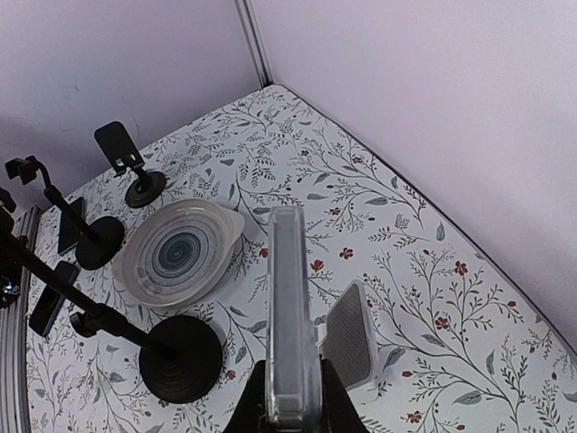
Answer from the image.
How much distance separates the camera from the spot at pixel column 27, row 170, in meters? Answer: 0.321
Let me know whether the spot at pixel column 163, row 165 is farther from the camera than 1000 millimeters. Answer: No.
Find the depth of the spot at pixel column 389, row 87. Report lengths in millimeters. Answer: 376
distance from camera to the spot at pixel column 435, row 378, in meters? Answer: 0.261
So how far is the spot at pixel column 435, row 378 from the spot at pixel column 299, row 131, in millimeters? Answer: 465
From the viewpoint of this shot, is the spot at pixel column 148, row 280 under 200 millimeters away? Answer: No.
